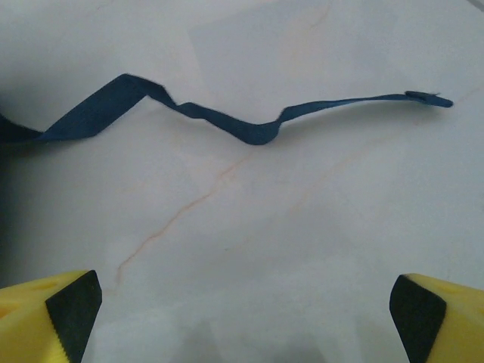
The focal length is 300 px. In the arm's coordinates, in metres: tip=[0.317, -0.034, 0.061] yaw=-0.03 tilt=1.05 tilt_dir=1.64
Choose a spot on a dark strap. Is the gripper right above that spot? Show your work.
Dark strap: at (104, 106)
Spot straight below the gripper: (262, 312)
Error right in the image ≈ -0.100 m
Error up in the image ≈ 0.128 m
Image right, in the arm's axes = (cos(yaw), sin(yaw)) = (cos(-0.03), sin(-0.03)) = (1.000, -0.030)
Image up, in the arm's axes = (-sin(yaw), cos(yaw)) = (0.030, 1.000)
Move = error right · image right + error up · image up = -0.100 · (1.000, -0.030) + 0.128 · (0.030, 1.000) = (-0.096, 0.131) m
Target = tip + move = (0.317, -0.034) + (-0.096, 0.131) = (0.221, 0.097) m
Distance to move = √((-0.096)² + 0.131²) = 0.162 m
Lined up (within 0.02 m)? 0.162 ≥ 0.02, so no
